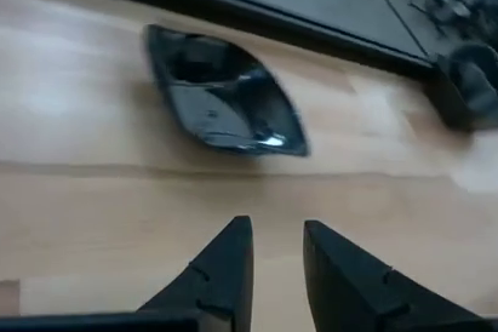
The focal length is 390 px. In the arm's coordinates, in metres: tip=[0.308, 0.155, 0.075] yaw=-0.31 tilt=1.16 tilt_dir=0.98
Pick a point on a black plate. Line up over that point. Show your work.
Black plate: pixel (232, 107)
Spot straight below the gripper: (177, 317)
Error right in the picture ≈ 0.011 m
Error up in the picture ≈ 0.116 m
Picture right, in the arm's axes = (cos(yaw), sin(yaw)) = (cos(-0.31), sin(-0.31)) = (0.952, -0.305)
Picture up, in the arm's axes = (-sin(yaw), cos(yaw)) = (0.305, 0.952)
Move = error right × picture right + error up × picture up = 0.011 × (0.952, -0.305) + 0.116 × (0.305, 0.952) = (0.046, 0.107) m
New position = tip + move = (0.308, 0.155) + (0.046, 0.107) = (0.354, 0.262) m
Distance to move = √(0.046² + 0.107²) = 0.116 m
Lined up before moving (within 0.02 m)? 0.116 ≥ 0.02, so no
